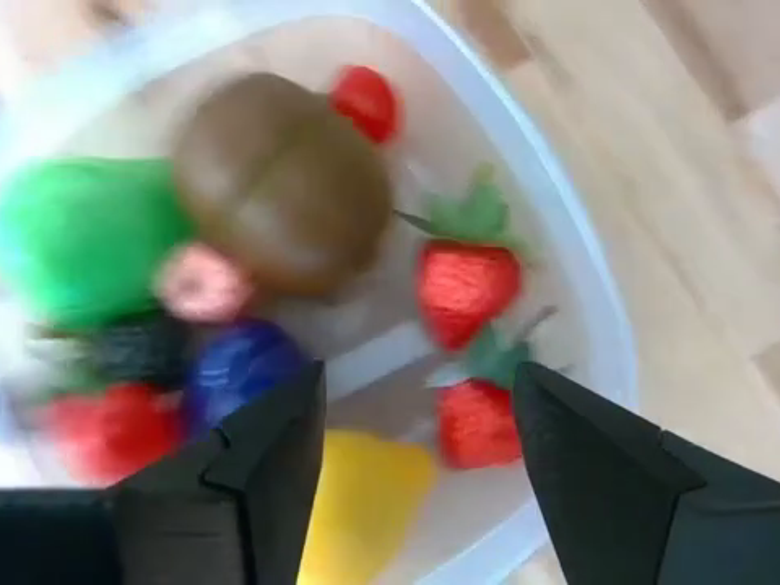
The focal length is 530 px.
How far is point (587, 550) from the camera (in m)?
0.08
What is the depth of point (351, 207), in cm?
13.6
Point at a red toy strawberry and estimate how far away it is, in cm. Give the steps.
Pixel: (112, 429)
Edges: (63, 452), (161, 403)
Apparent size = √((161 - 63)² + (452 - 403)²) = 110 px
Actual size ≈ 2.8 cm
Distance = focal length · actual size / apparent size = 530 · 2.8 / 110 = 13.5 cm
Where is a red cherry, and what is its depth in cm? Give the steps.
Pixel: (363, 96)
Edges: (340, 77), (397, 126)
Apparent size = √((397 - 340)² + (126 - 77)²) = 75 px
Actual size ≈ 2.2 cm
Distance = focal length · actual size / apparent size = 530 · 2.2 / 75 = 15.5 cm
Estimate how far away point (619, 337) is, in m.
0.17
